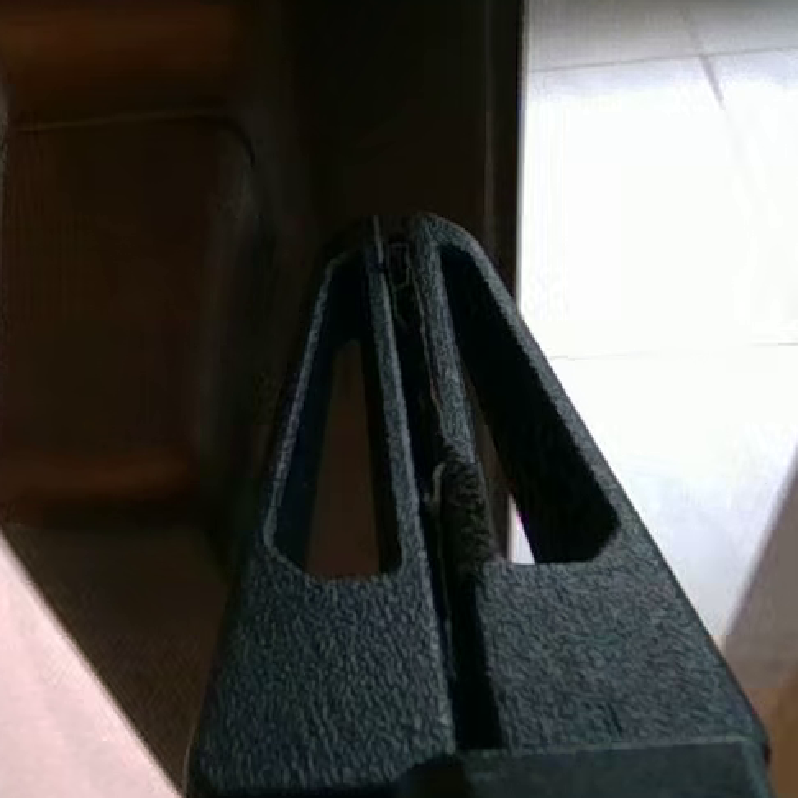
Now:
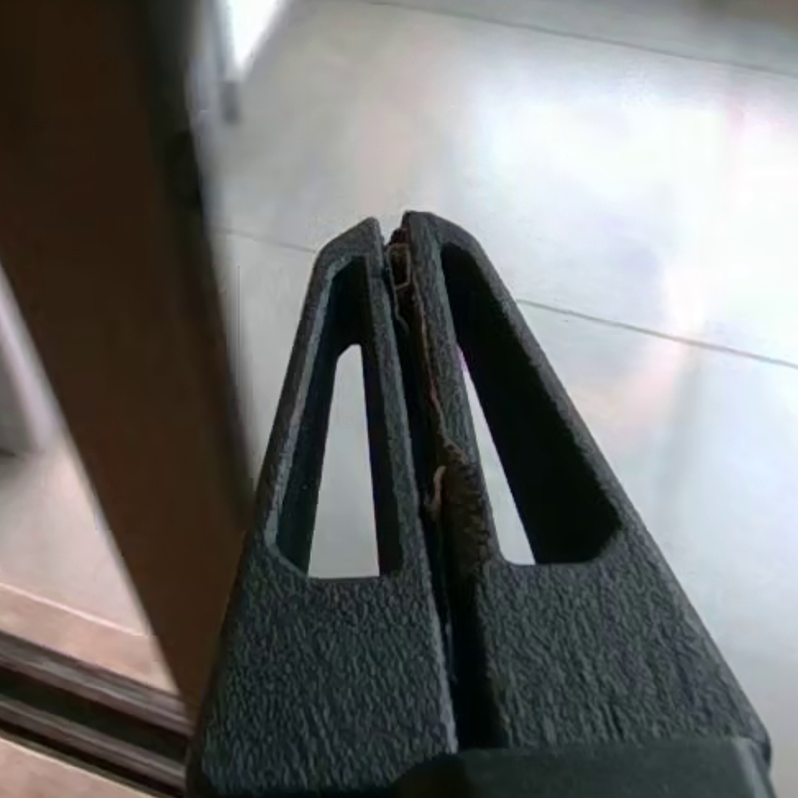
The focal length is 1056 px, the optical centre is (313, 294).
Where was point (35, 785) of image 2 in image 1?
out of view
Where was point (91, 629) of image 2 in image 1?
out of view
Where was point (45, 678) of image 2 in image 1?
out of view
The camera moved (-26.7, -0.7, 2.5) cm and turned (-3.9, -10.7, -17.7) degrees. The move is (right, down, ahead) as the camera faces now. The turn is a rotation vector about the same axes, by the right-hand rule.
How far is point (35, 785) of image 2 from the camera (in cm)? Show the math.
Same point in image 1: out of view, so can't triangulate
Estimated depth ≈ 105.5 cm
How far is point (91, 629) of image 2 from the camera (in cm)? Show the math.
Same point in image 1: out of view, so can't triangulate
Estimated depth ≈ 115.4 cm
